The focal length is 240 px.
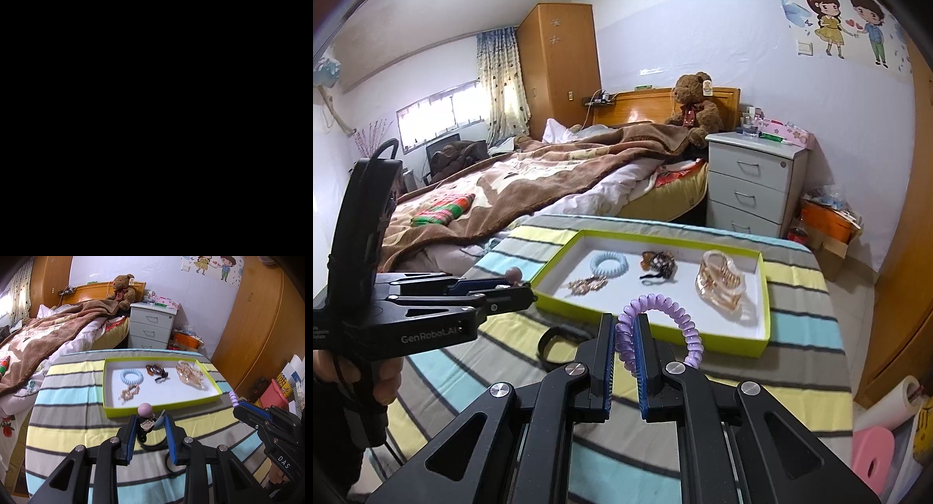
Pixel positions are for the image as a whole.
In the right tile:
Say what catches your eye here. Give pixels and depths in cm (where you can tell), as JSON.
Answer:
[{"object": "black ring", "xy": [550, 344]}, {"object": "black tie", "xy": [657, 266]}, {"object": "bed", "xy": [524, 180], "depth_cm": 88.2}, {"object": "gold beaded clip", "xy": [586, 285], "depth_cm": 31.5}, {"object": "lime-edged white tray", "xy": [761, 334]}, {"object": "purple coil hair tie", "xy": [664, 307]}]

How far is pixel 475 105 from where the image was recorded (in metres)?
1.982

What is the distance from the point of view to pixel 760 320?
235 millimetres

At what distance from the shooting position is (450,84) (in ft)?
5.502

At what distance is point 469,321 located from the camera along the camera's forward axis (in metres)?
0.110

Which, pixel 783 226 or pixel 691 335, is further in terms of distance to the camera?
pixel 783 226

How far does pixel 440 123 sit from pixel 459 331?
2.963 meters

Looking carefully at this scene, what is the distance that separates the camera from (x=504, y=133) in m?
2.260

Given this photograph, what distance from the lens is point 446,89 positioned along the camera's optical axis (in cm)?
168.0

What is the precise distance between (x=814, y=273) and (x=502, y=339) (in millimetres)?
446

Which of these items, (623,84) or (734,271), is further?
(623,84)

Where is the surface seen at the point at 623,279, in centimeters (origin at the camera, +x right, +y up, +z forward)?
(0.1, -3.6, 32.1)

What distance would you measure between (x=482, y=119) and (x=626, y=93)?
1.675 metres

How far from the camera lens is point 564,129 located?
1830 millimetres

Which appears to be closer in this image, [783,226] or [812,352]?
[812,352]

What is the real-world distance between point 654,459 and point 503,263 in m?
0.363

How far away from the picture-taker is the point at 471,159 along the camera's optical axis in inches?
76.02

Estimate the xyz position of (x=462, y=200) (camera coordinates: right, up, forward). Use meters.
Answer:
(-0.625, 0.205, 0.784)
